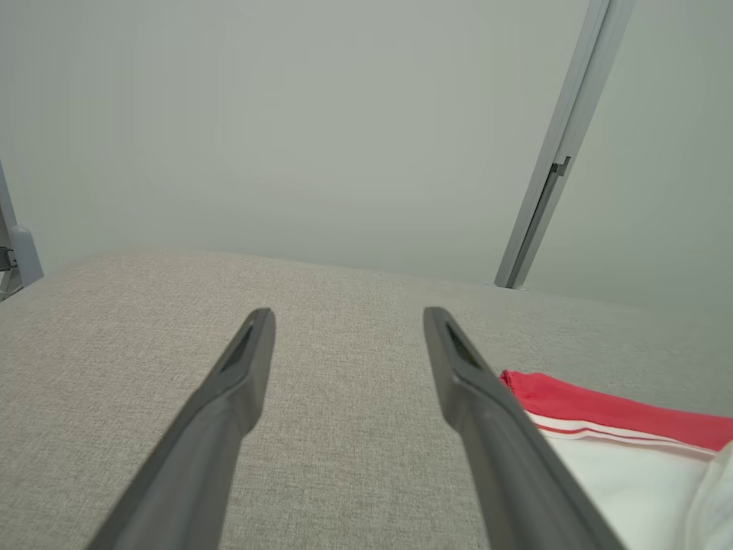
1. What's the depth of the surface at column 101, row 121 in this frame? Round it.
55 centimeters
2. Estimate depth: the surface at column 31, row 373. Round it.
25 centimeters
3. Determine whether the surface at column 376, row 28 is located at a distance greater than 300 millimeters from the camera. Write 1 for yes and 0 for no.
1
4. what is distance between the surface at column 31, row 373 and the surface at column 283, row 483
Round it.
20 centimeters
